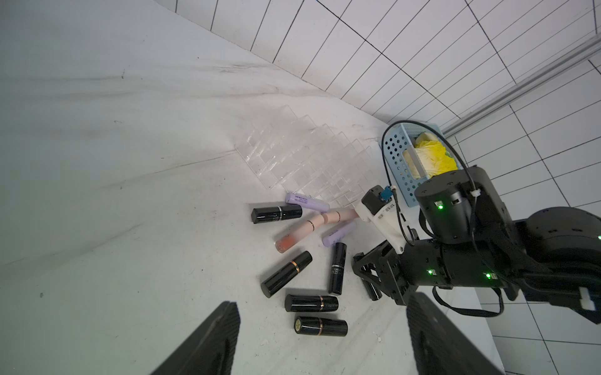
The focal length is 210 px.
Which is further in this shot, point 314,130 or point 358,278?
point 314,130

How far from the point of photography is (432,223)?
0.798 ft

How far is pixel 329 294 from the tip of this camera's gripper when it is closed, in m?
0.255

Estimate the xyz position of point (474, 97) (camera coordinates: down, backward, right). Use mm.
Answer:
(-270, -667, 516)

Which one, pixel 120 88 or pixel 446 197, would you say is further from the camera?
pixel 120 88

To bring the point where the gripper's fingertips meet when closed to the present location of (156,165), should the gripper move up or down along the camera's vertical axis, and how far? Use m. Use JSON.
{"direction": "up", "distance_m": 0.077}

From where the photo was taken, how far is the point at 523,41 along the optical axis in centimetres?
51.5

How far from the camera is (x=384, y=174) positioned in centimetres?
56.2

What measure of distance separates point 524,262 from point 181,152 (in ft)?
1.272

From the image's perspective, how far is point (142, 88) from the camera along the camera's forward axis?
273 millimetres

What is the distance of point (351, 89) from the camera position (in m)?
0.567

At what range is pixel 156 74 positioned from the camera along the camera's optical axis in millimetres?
290

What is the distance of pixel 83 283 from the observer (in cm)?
18.3

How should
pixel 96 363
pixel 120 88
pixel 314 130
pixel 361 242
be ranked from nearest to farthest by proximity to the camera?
1. pixel 96 363
2. pixel 120 88
3. pixel 361 242
4. pixel 314 130

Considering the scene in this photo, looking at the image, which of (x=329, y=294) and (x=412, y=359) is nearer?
(x=329, y=294)

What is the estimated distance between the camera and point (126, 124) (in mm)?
247

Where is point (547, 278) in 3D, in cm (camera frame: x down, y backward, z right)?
(7.4, -18.4, 20.7)

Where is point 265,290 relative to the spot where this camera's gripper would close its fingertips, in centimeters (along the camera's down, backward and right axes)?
(6.8, -16.8, -5.7)

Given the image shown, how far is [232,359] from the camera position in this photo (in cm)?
8.8

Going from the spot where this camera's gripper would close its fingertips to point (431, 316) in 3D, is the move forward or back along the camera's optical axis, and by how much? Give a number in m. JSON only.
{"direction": "back", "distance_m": 0.018}

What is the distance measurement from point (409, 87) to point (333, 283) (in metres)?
0.542

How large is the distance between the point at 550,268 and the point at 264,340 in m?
0.294

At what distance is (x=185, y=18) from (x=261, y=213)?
361 millimetres

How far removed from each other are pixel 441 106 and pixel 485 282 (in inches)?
24.15

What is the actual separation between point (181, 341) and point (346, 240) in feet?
0.898

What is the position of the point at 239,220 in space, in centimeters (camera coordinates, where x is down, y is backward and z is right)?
(4.1, -28.5, -9.6)

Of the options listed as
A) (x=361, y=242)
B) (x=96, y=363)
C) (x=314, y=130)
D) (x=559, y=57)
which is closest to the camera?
(x=96, y=363)
